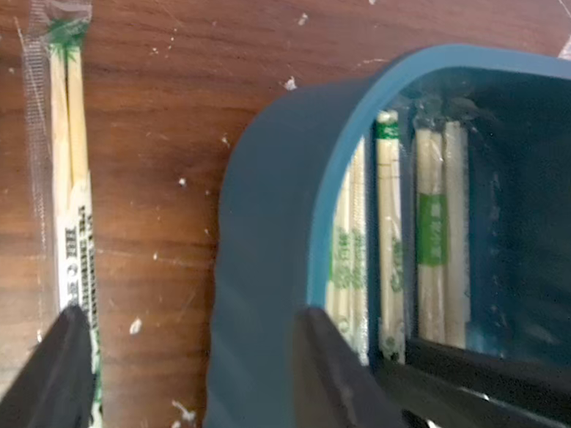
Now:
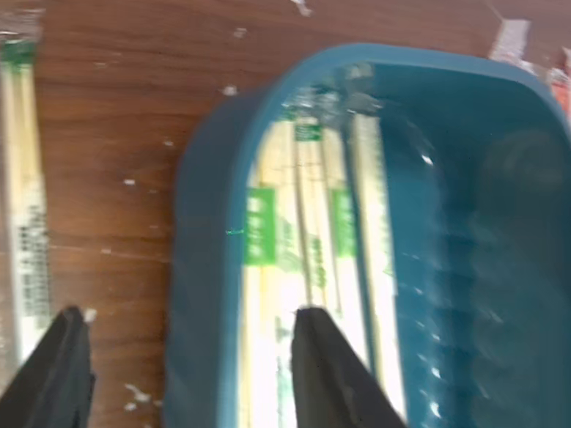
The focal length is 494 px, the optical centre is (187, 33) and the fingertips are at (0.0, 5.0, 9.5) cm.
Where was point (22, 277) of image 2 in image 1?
[68, 286]
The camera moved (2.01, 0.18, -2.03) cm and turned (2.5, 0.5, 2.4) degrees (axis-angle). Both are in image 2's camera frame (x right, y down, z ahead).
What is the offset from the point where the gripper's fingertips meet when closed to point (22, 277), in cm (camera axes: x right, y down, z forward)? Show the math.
Match in image 1: (68, 286)
Lens distortion: small
Corrected for the turn = (68, 286) rotated by (-2.5, -0.5, -2.4) degrees = (72, 319)
Disparity in x = 72 - 22 = 50 px
Pixels from centre = 72 - 187 = -115 px
Depth = (focal length * move right - pixels from centre * move ahead) / disparity = (494 * 2.01 - (-115) * (-2.03)) / 50 = (992.94 - 233.45) / 50 = 759.49 / 50 = 15.2 cm
Right of the camera ~ -5.1 cm
Down from the camera ~ 7.0 cm
From the fingertips = (right, down, depth) - fingertips = (-5.1, 7.0, 15.2) - (0.0, 5.0, 9.5) = (-5.1, 2.0, 5.7) cm
Would closing now pinch that exact spot? no
